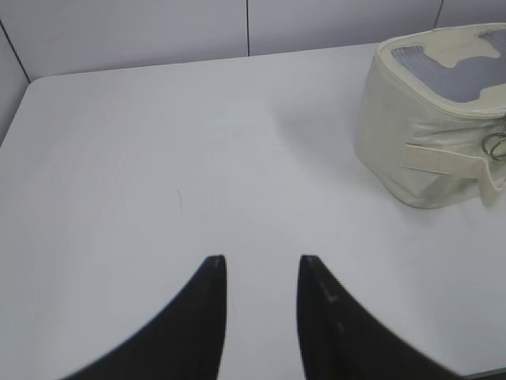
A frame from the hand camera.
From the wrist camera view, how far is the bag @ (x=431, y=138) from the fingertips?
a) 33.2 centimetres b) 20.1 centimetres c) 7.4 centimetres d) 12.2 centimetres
a
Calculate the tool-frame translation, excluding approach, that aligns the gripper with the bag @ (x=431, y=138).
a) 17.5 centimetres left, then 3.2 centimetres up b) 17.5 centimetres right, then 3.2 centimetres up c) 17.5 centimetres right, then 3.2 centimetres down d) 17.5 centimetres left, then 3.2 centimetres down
c
